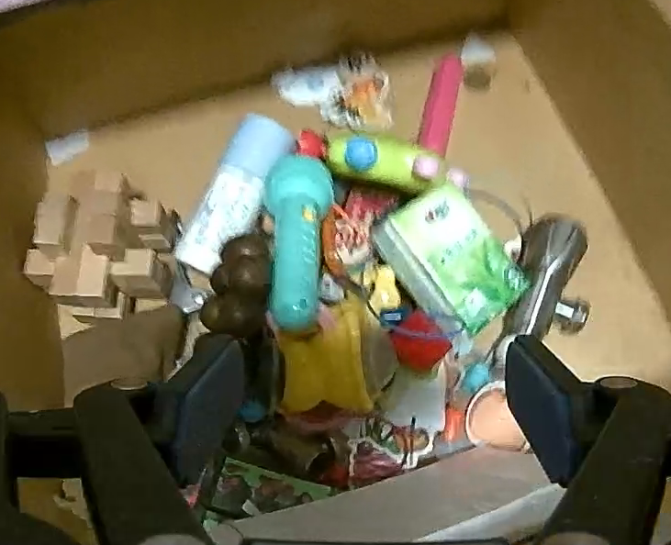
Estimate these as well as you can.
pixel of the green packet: x=455, y=258
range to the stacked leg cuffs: Not in frame
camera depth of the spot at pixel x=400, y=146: 0.355 meters
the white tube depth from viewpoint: 0.359 meters
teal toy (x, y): x=298, y=242
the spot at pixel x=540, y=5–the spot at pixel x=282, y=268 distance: 0.243 meters
